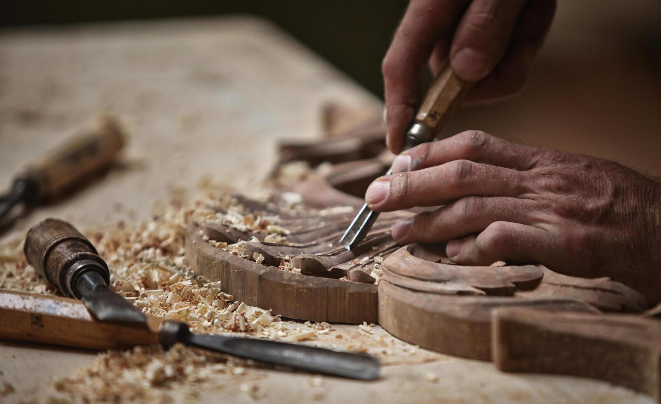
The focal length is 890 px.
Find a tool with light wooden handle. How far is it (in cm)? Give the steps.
Location: (418, 135)
Opposite edges: (346, 248), (457, 76)
Size in pixels = √((457 − 346)² + (248 − 76)²) = 205 px
Physical size ≈ 12.5 cm
Depth = focal length × physical size / size in pixels = 890 × 12.5 / 205 = 54.3 cm
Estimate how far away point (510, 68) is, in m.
0.622
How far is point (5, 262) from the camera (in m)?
0.591
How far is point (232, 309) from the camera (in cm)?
49.6
